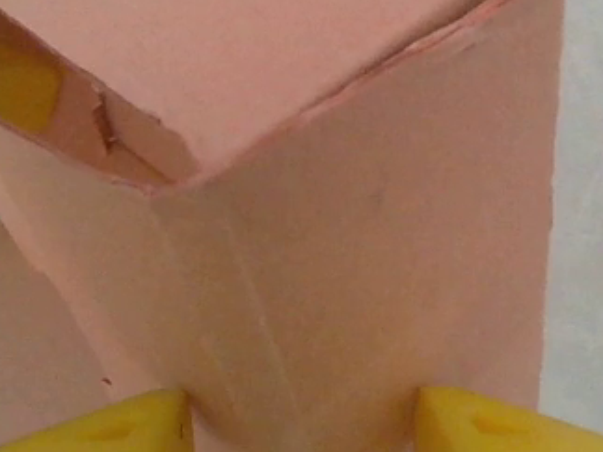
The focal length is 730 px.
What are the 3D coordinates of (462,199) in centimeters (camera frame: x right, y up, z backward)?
(1.7, 0.3, -7.9)

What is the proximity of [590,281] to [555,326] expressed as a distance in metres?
0.021

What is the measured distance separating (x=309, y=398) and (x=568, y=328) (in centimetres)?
20.9

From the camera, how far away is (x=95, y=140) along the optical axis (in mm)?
206

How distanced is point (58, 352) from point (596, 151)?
8.03 inches

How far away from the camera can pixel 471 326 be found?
0.094 metres

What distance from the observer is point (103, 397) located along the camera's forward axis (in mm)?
241

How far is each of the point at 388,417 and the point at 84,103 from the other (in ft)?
0.458

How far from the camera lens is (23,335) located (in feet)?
0.788

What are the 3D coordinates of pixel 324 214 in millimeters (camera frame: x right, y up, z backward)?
(2, 1, -65)

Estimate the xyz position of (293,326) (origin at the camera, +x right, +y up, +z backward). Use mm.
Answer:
(-1, -9, -70)

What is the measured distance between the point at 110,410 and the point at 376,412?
0.031 meters

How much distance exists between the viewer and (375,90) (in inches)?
2.43

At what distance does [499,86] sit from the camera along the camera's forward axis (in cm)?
7.3

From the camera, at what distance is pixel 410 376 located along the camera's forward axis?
0.290 feet

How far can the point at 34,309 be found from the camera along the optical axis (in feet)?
0.793

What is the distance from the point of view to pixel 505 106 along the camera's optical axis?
76mm

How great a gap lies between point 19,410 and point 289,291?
19.8cm
